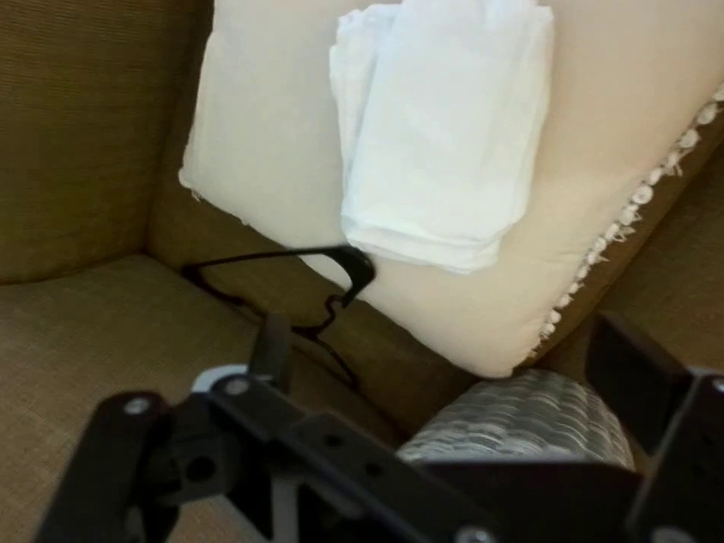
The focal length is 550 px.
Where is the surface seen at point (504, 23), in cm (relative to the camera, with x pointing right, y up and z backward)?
(8.9, 15.6, -35.3)

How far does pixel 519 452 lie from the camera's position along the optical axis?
1.404 feet

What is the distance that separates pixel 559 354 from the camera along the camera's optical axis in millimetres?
601

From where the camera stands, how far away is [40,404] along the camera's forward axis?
58.1 centimetres

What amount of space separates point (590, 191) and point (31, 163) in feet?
1.864

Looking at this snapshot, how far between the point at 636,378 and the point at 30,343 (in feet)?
2.177

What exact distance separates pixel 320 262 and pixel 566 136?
0.233 m

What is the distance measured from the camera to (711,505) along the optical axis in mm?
78

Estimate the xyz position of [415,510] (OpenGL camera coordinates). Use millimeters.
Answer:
(7, -32, -74)

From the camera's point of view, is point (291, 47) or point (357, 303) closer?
point (291, 47)

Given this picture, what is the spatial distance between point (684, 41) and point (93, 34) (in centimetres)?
52.8

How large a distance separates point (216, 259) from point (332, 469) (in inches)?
25.35

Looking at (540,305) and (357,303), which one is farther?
(357,303)

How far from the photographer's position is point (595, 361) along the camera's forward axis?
159 millimetres

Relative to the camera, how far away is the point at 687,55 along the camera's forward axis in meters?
0.368

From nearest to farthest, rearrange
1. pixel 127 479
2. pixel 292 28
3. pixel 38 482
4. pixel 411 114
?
pixel 127 479 < pixel 411 114 < pixel 292 28 < pixel 38 482

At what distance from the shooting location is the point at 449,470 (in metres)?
0.094

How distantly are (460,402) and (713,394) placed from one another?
42.1 centimetres

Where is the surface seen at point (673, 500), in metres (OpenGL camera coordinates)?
(0.042, -0.031, -0.078)

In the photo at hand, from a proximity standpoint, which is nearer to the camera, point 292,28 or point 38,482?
point 292,28

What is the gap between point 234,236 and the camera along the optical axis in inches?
26.36

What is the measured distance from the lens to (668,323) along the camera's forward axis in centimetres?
54.7

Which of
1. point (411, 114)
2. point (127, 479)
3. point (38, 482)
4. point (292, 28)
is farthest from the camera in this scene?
point (38, 482)
